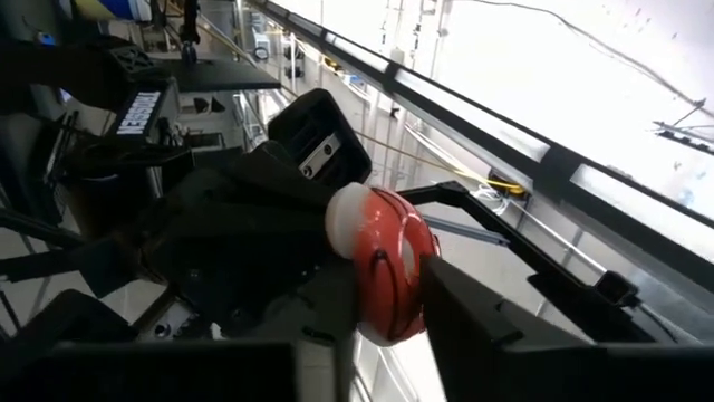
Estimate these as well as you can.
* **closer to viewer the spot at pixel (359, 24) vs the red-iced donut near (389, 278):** The red-iced donut near (389, 278).
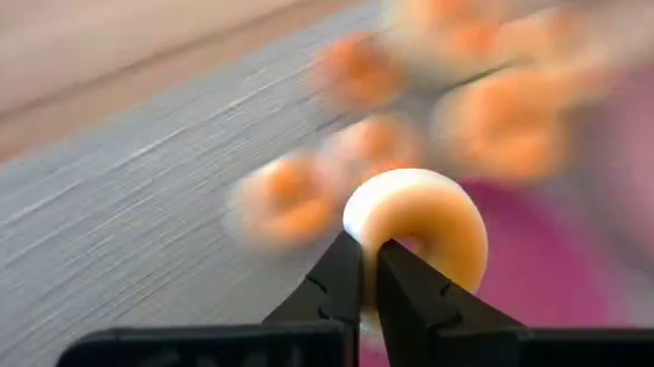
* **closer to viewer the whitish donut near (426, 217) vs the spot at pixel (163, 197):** The whitish donut near (426, 217).
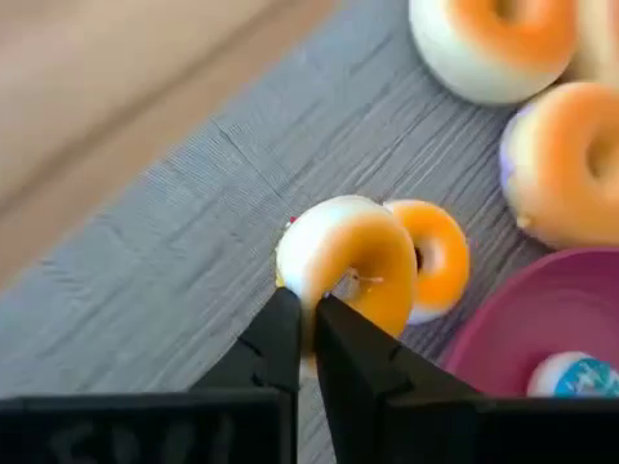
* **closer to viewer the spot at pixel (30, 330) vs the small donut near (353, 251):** The small donut near (353, 251).
